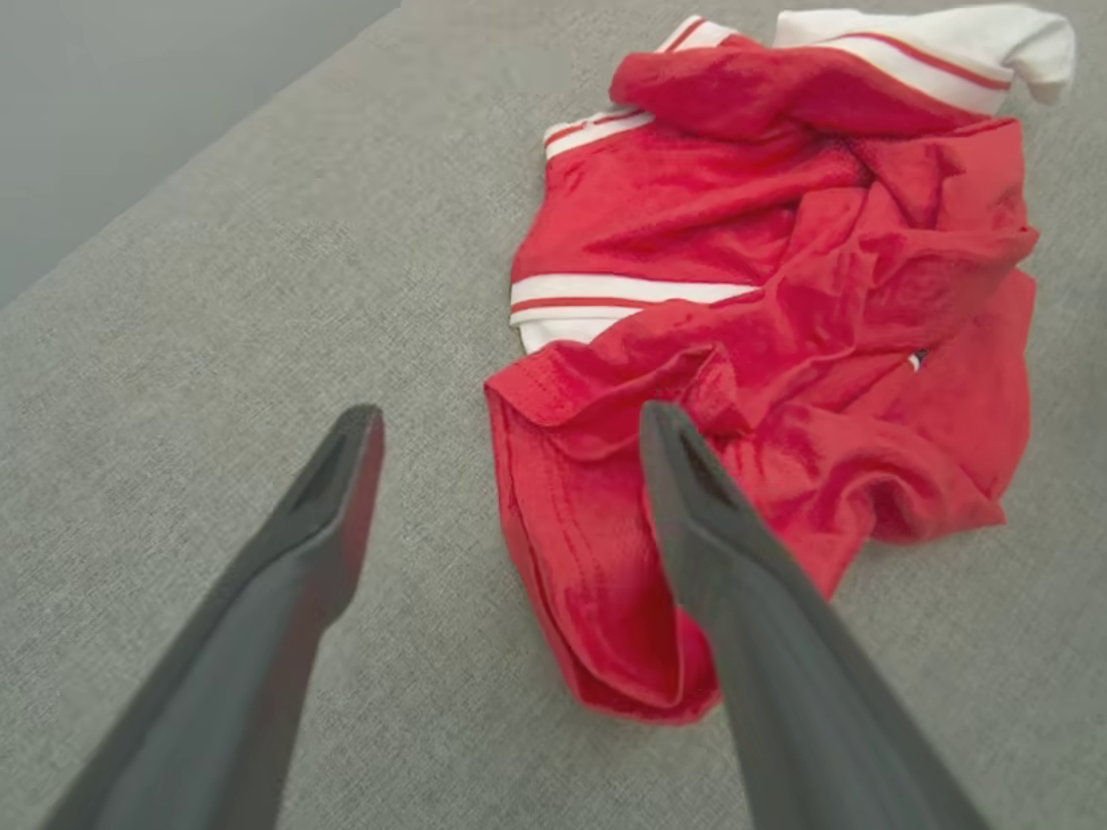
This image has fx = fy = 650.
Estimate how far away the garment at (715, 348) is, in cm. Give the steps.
Physical size: about 17.7 cm
Opposite edges: (512, 323), (1026, 387)
Size in the image = sqrt((1026 - 512)^2 + (387 - 323)^2) = 518 px
Depth = focal length * physical size / size in the image = 650 * 17.7 / 518 = 22.2 cm
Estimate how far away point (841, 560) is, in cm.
16.5
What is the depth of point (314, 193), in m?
0.30
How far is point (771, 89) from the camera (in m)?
0.24
